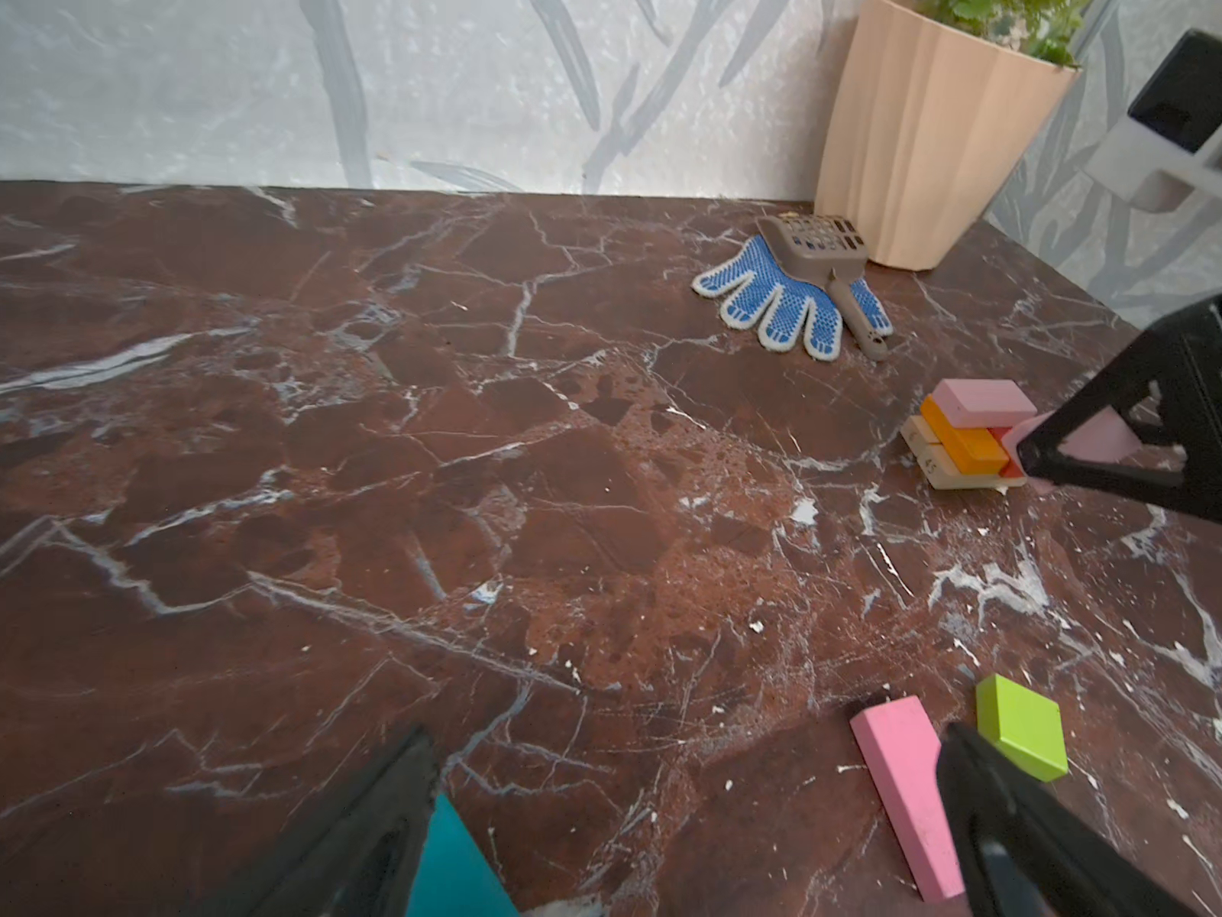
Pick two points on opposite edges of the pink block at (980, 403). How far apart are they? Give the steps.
True size ≈ 6.6 cm
Edges: (936, 403), (1032, 403)
Size in pixels = 1032 - 936 = 96 px
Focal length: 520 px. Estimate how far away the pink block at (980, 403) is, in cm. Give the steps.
Distance from the camera = focal length × true size / size in pixels = 520 × 6.6 / 96 = 35.8 cm
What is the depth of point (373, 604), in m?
0.21
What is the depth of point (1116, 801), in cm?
22.9
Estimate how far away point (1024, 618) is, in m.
0.28
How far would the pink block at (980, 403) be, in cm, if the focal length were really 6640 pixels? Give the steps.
Distance from the camera = focal length × true size / size in pixels = 6640 × 6.6 / 96 = 456.5 cm
